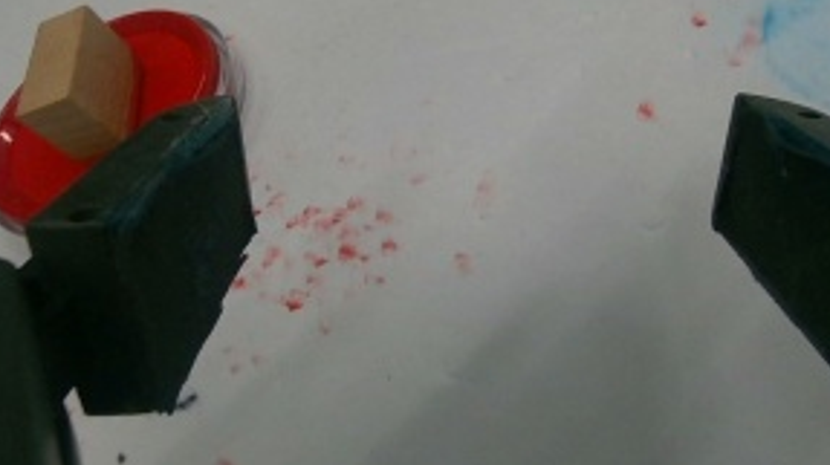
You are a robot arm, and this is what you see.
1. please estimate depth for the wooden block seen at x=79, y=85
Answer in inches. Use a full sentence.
The wooden block seen at x=79, y=85 sits 6 in from the camera.
